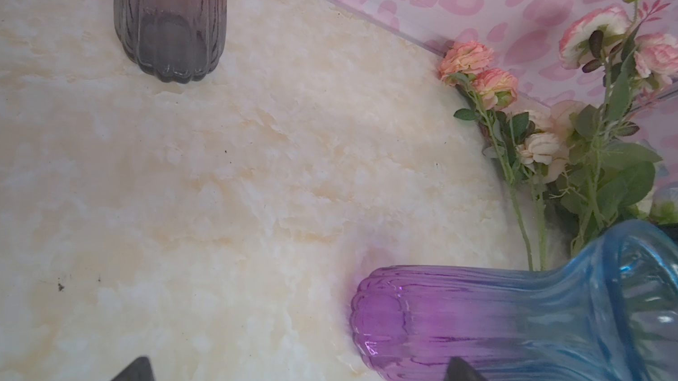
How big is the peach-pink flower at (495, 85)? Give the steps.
Actual span: about 6.3 cm
Opposite edges: (487, 70), (507, 105)
Apparent span = sqrt((507 - 487)^2 + (105 - 70)^2) = 40 px
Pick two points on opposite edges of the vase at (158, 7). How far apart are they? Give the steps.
Actual span: about 9.6 cm
Opposite edges: (113, 7), (225, 7)
Apparent span = 225 - 113 = 112 px
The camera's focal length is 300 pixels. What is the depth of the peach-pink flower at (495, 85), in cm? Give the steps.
Distance = focal length * actual span / apparent span = 300 * 6.3 / 40 = 47.2 cm
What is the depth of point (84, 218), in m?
0.253
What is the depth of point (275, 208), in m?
0.323
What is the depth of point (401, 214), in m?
0.389
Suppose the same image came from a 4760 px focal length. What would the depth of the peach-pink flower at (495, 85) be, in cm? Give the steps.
Distance = focal length * actual span / apparent span = 4760 * 6.3 / 40 = 749.7 cm
